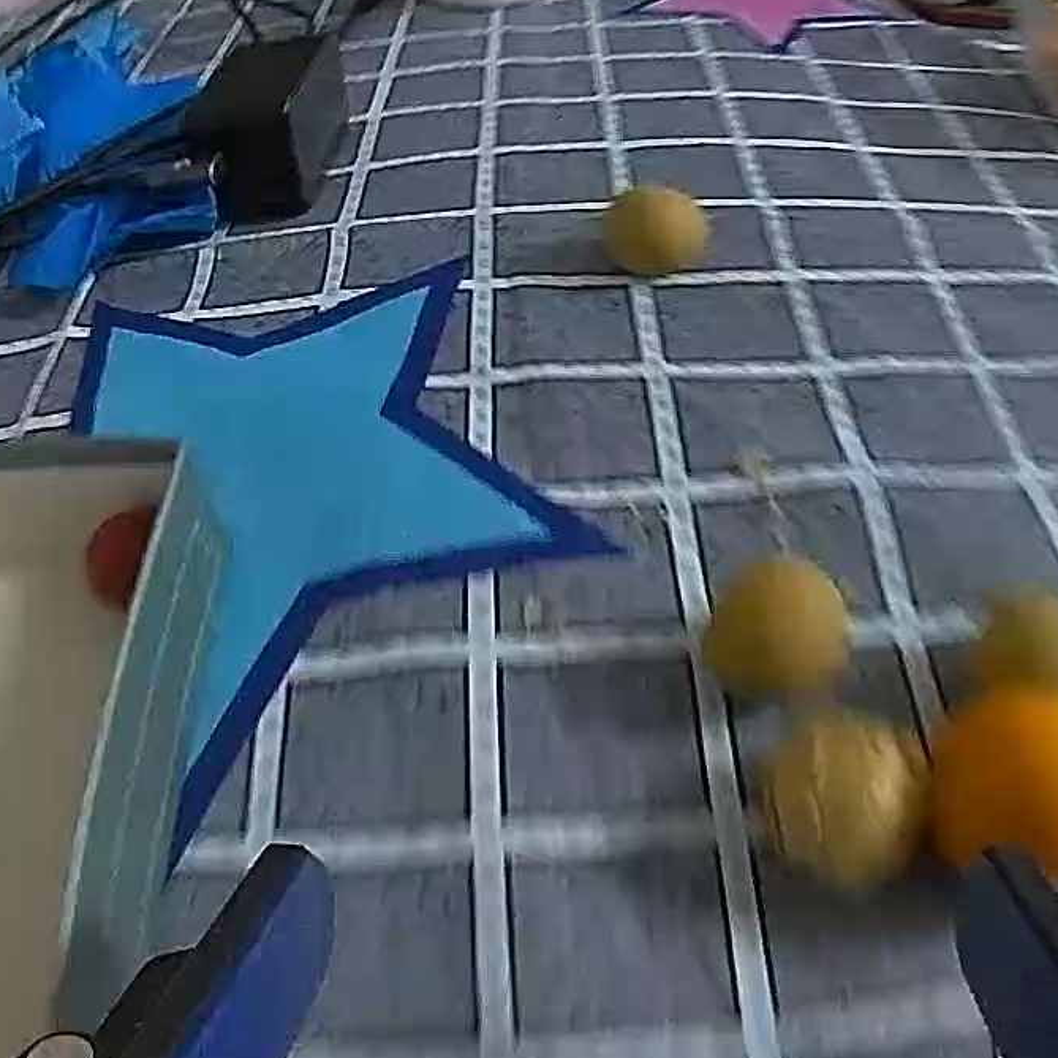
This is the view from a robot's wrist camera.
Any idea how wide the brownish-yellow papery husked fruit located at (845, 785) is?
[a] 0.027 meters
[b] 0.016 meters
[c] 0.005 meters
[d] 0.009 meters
[a]
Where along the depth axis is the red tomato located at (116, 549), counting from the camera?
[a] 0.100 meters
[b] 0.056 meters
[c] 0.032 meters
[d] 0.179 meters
[d]
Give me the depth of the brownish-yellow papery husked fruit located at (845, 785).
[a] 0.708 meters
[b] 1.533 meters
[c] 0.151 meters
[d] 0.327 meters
[c]
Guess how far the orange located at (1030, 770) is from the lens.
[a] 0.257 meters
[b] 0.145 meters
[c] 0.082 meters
[b]
